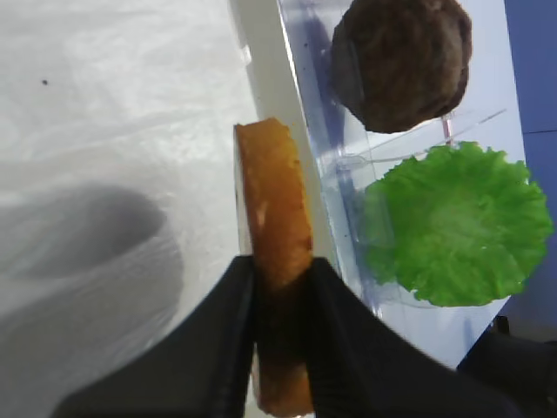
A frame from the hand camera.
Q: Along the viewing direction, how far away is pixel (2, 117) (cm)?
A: 16.7
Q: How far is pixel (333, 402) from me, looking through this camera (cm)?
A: 7.2
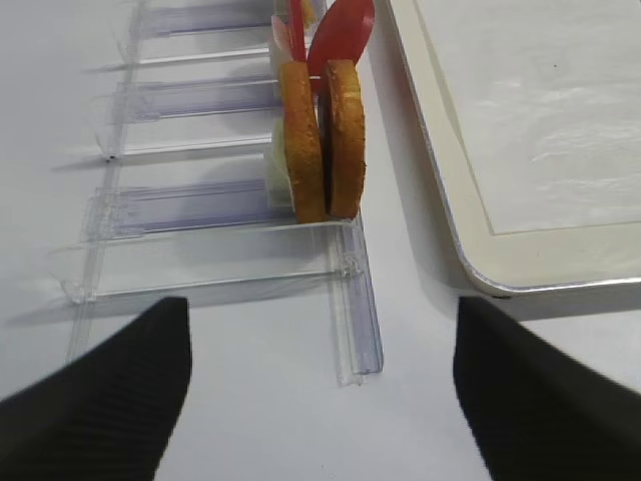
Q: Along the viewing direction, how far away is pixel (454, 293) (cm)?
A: 30.5
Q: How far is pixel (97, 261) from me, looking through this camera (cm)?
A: 32.7
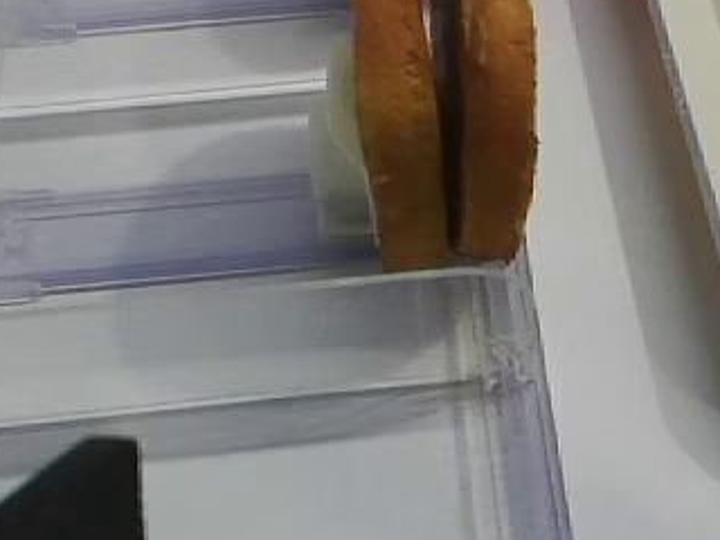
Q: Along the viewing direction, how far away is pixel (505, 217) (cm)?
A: 27.5
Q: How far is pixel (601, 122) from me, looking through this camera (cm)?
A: 36.4
